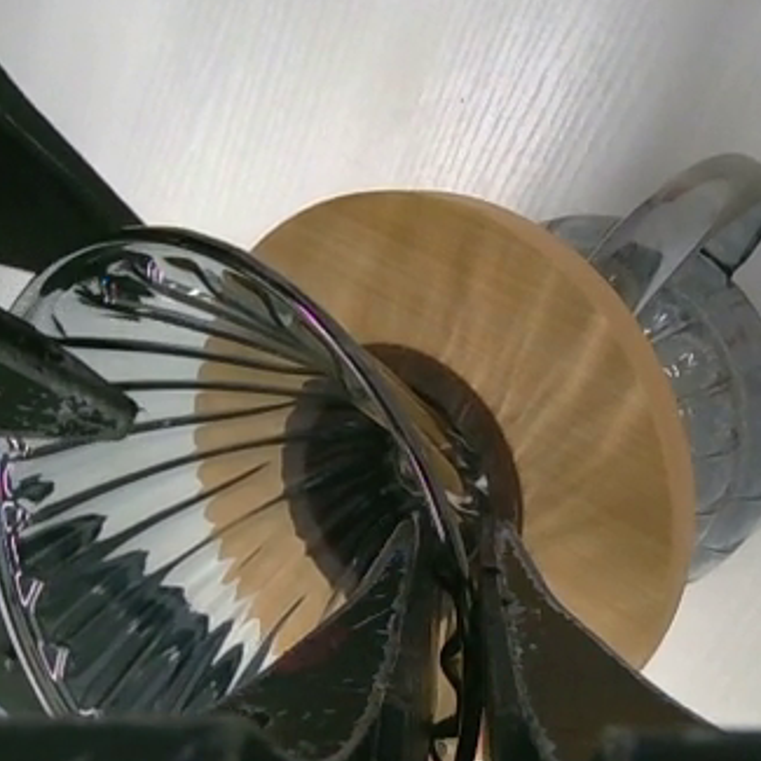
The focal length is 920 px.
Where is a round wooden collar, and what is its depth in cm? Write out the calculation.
Location: (450, 279)
Endpoints: (365, 193), (688, 561)
Apparent span = √((688 - 365)² + (561 - 193)²) = 490 px
Real span ≈ 9.3 cm
Depth = focal length · real span / apparent span = 920 · 9.3 / 490 = 17.5 cm
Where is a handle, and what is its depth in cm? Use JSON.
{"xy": [727, 197], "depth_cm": 22.1}
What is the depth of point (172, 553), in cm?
19.1
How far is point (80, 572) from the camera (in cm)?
18.1
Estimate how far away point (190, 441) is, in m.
0.186
